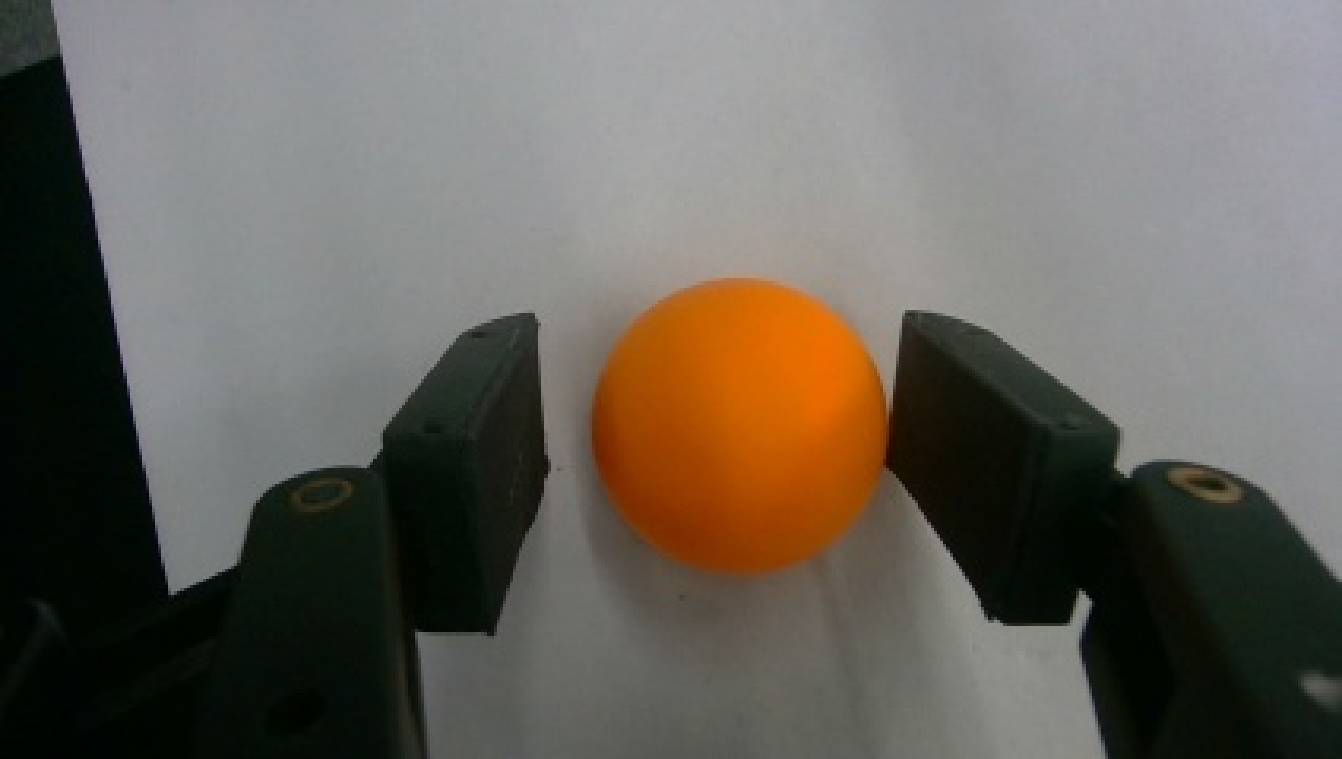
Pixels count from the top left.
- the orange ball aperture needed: 0.038 m
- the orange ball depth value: 0.083 m
